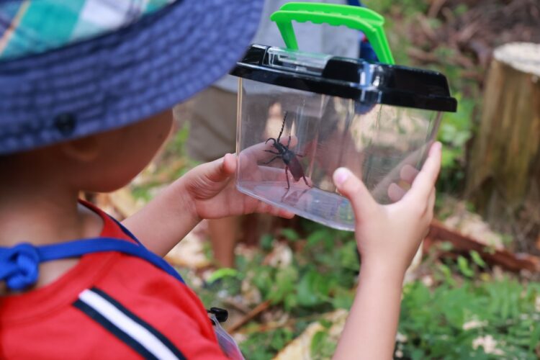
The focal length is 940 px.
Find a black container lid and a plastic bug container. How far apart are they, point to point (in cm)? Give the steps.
Black container lid: at (347, 79), depth: about 71.8 cm
Plastic bug container: at (330, 127), depth: about 78.5 cm
Difference across the image: about 3.4 cm
Depth difference = 78.5 - 71.8 = 6.7 cm
Distance = sqrt(difference across the image^2 + depth difference^2) = sqrt(3.4^2 + 6.7^2) = 7.5 cm
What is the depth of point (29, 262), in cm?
64.8
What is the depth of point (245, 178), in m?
0.861
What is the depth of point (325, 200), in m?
0.821
